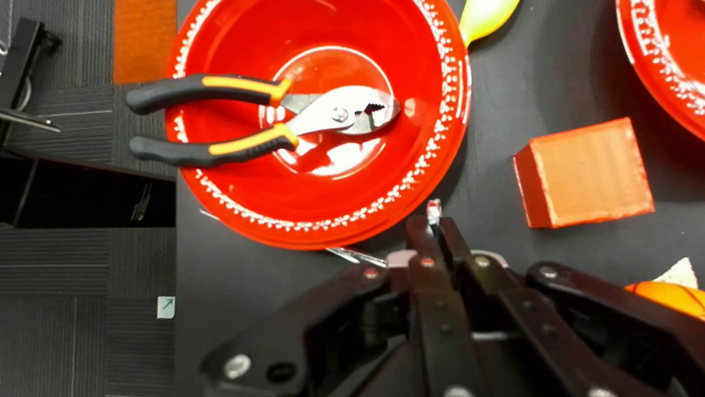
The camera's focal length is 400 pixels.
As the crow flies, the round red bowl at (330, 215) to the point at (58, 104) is one hundred forty-two centimetres.
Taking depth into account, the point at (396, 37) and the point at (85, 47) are one hundred thirty-nine centimetres apart.
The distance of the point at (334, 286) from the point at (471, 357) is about five centimetres.
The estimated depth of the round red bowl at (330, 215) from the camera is twenty-two centimetres.
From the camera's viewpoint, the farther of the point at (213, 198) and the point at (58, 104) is the point at (58, 104).
